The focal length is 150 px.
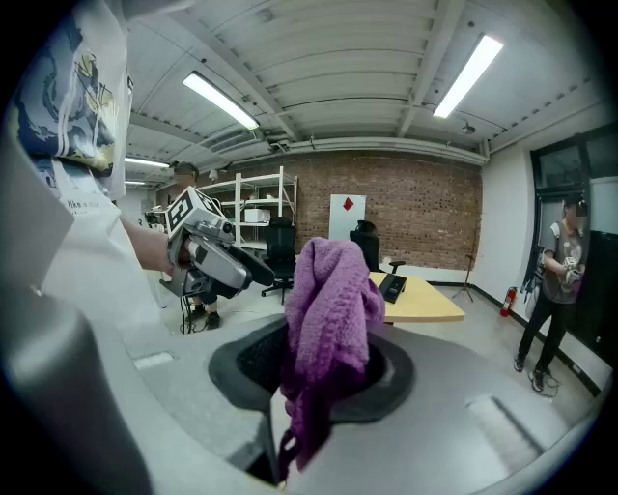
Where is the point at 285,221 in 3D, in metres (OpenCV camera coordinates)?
(-0.422, -0.362, 2.117)

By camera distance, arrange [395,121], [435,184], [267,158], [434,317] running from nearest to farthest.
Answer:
[434,317]
[395,121]
[435,184]
[267,158]

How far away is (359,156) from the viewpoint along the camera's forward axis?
2349mm

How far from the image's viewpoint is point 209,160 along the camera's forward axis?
10.179ft

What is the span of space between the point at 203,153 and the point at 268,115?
7.727ft

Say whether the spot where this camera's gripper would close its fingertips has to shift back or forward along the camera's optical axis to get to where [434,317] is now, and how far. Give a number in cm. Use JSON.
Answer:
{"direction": "forward", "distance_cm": 40.2}

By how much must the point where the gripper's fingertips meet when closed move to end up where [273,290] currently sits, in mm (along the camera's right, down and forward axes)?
(-592, 600, 1988)

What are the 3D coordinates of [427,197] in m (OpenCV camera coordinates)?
(1.992, -0.860, 2.152)

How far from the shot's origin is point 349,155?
7.838ft

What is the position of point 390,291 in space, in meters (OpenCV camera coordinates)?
(0.385, 0.226, 0.677)

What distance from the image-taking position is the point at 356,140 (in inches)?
77.52

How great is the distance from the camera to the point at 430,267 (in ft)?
7.530

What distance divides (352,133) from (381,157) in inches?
26.89

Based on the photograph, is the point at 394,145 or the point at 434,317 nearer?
the point at 434,317

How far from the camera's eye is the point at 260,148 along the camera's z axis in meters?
2.396

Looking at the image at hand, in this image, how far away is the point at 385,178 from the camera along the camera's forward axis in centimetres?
230.2

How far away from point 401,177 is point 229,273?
291.5cm

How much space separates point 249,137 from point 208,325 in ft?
9.229

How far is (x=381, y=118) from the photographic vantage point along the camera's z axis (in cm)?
174.4

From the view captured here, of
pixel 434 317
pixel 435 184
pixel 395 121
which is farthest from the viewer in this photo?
pixel 435 184

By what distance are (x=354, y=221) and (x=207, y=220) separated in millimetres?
1991

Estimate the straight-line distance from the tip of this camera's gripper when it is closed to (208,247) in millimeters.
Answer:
150

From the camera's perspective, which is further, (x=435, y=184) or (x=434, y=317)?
(x=435, y=184)

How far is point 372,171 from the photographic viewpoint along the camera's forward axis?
7.688 ft

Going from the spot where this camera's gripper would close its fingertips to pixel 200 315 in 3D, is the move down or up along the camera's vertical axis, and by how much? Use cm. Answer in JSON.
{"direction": "down", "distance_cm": 71.3}

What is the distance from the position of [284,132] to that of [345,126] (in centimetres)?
107.8

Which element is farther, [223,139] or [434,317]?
[223,139]
